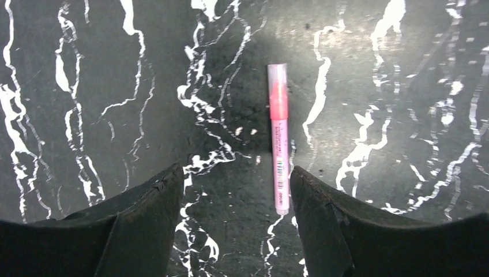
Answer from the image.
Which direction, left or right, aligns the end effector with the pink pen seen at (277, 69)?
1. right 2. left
1. right
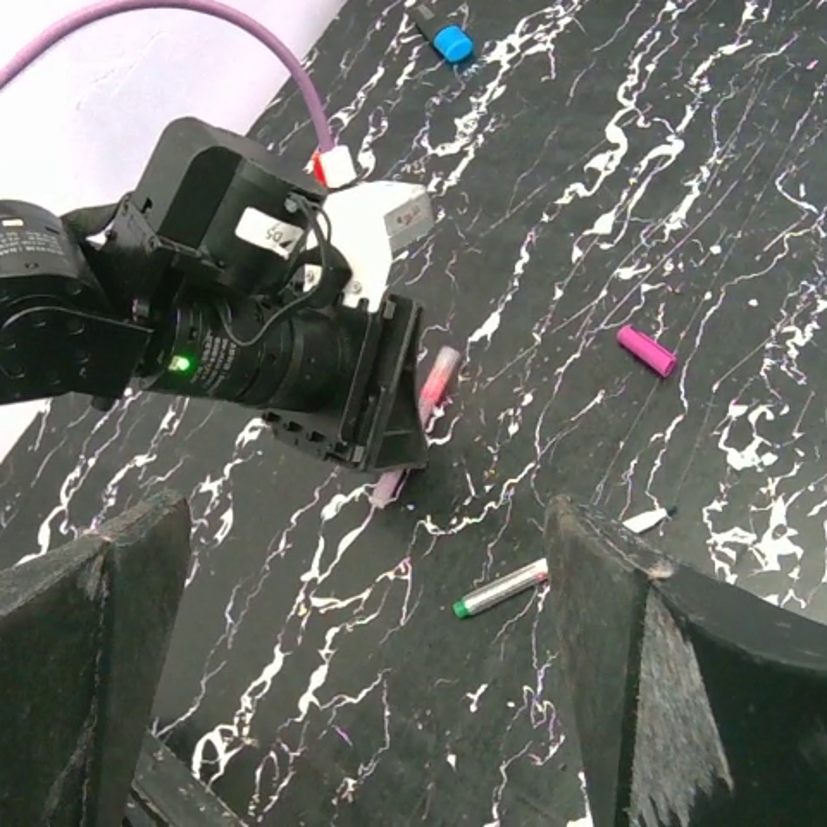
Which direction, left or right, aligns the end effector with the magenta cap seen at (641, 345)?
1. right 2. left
1. right
